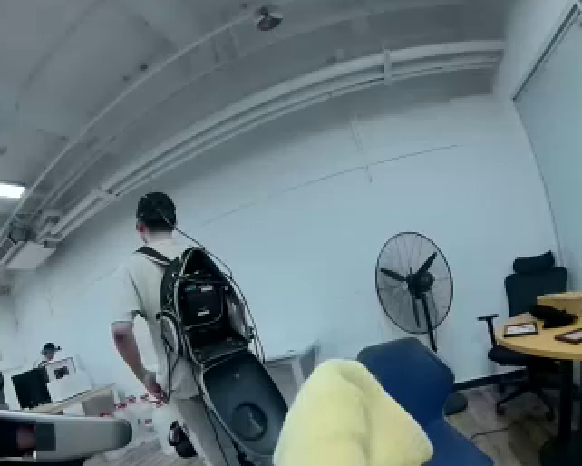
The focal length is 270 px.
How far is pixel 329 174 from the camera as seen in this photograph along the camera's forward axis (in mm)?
2531

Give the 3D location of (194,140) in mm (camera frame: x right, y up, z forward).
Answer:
(-831, 831, 2482)

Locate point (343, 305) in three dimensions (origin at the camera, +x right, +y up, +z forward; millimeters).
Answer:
(447, -605, 2250)

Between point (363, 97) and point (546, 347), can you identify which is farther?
point (363, 97)

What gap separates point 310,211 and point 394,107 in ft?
4.052

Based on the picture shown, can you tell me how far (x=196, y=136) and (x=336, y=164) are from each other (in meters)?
1.227

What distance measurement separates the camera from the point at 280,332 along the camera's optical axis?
236.6cm

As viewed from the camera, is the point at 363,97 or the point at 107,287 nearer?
the point at 363,97

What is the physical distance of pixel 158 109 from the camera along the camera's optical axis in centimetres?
280.2

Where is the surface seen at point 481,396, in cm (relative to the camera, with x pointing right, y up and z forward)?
(149.8, -117.2, 154.1)

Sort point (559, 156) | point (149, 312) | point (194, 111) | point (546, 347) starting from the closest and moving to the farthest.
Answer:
point (546, 347) < point (149, 312) < point (559, 156) < point (194, 111)

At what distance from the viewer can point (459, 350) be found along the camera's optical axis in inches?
73.00

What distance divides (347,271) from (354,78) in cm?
155.7

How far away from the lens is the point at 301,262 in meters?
2.438

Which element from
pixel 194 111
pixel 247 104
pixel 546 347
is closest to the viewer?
pixel 546 347

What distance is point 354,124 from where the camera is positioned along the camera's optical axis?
2.567 m

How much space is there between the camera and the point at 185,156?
2.644 meters

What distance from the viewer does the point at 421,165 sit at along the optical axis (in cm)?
228.9

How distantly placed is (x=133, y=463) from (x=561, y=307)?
135.27 inches

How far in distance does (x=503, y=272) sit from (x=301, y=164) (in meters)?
1.990

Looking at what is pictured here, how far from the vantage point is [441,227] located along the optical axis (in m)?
2.120

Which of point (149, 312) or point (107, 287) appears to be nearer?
point (149, 312)

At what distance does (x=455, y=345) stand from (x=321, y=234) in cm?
150.5
